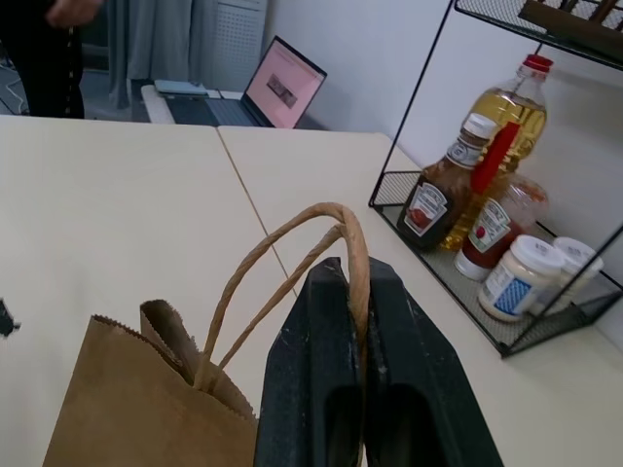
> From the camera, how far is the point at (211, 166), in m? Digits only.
0.598
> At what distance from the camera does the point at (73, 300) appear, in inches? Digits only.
13.9
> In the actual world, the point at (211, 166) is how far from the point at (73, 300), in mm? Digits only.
304
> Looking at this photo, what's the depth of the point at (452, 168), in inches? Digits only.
19.8
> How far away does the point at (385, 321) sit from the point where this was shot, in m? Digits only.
0.066
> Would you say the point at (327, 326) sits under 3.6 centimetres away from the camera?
no
